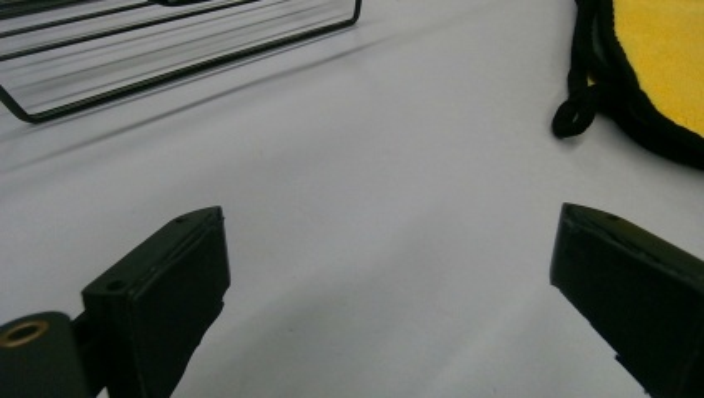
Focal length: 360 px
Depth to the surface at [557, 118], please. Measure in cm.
20.5 cm

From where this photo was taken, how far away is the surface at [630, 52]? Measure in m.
0.234 m

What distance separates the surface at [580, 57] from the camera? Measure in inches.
9.4 in

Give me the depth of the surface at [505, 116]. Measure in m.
0.207 m

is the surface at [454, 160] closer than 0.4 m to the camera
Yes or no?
Yes

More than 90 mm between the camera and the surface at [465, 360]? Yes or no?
Yes

